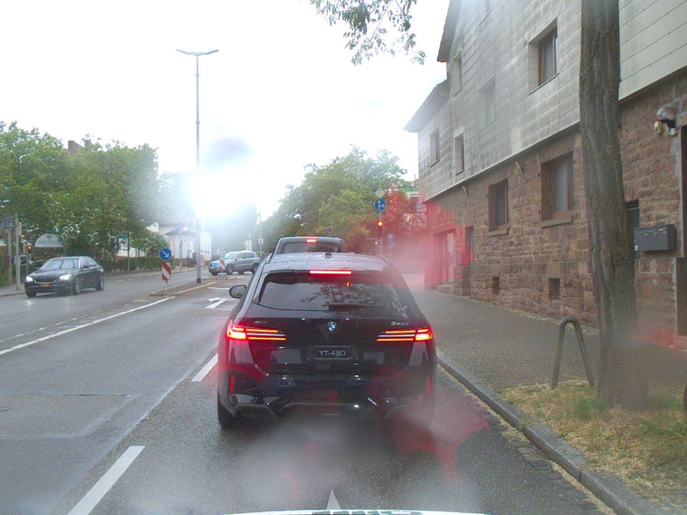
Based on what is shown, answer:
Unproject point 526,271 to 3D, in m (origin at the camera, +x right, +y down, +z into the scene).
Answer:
(4.23, 0.31, 16.11)

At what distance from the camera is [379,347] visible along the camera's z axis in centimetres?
531

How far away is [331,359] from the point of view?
207 inches

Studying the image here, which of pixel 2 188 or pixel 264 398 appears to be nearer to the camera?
pixel 264 398

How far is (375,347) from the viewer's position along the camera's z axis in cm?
530

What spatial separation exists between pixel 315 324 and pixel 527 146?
11.4 m

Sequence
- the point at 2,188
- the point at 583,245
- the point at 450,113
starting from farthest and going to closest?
the point at 2,188 > the point at 450,113 > the point at 583,245

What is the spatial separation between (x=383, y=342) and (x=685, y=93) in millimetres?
7004

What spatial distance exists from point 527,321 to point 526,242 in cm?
290

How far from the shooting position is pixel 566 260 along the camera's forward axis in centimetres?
1400

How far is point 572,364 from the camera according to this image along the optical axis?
8824 mm

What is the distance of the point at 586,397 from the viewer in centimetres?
591

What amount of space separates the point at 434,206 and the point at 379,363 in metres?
21.2

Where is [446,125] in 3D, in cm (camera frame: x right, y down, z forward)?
(338, -413, 2282)

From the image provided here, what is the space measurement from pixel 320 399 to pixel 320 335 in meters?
0.45

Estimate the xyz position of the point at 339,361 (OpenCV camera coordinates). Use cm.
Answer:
(-3, 75, 527)

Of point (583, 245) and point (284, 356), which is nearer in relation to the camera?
point (284, 356)

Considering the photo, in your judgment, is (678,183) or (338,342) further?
(678,183)

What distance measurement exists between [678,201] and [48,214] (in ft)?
171

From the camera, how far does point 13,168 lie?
56.0 metres

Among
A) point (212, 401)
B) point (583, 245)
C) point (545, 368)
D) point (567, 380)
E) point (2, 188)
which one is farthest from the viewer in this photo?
point (2, 188)

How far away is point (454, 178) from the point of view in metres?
21.9

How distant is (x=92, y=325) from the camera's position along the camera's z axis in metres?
14.0
